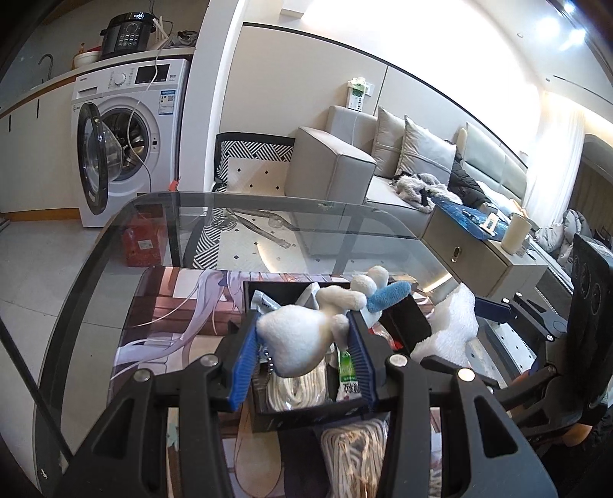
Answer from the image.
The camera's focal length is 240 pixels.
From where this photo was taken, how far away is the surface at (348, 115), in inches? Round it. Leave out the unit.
51

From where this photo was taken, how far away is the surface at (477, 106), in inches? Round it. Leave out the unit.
57

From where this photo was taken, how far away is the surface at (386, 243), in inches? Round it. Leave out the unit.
21

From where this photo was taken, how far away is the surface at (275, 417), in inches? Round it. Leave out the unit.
5

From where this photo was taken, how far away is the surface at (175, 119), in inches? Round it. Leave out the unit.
30

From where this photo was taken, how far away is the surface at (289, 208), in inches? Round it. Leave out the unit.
22

